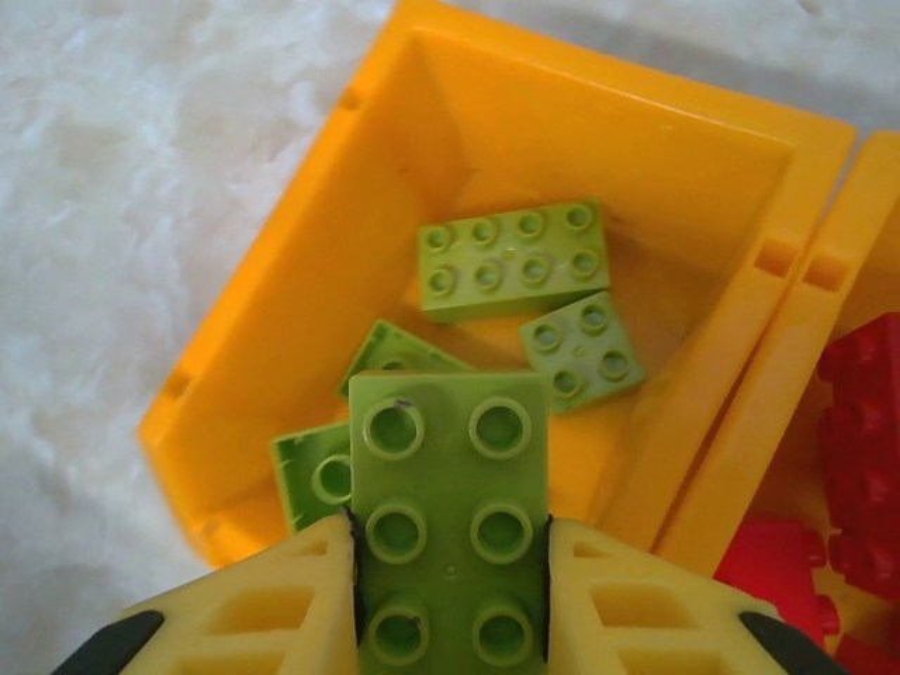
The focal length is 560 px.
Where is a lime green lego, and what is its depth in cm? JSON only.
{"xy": [447, 502], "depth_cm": 8.4}
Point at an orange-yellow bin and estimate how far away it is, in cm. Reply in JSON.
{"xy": [470, 113], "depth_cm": 17.8}
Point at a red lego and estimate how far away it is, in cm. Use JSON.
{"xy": [774, 554], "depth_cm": 14.0}
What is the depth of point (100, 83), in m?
0.289
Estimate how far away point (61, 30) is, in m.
0.306
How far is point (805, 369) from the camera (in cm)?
10.8
